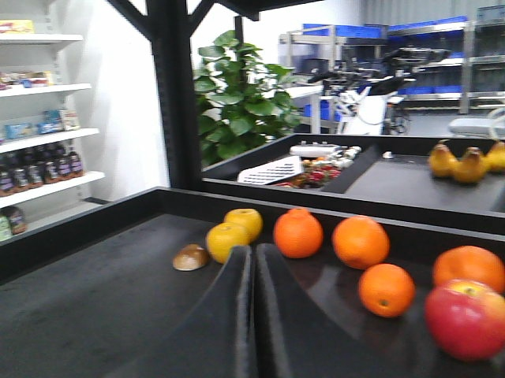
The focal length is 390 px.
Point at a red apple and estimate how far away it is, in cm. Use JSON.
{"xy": [463, 310], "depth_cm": 46.0}
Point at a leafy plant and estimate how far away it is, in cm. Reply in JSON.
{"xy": [239, 114], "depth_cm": 245.6}
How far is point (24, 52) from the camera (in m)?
2.48
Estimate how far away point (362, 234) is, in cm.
68.0
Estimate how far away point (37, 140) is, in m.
2.33
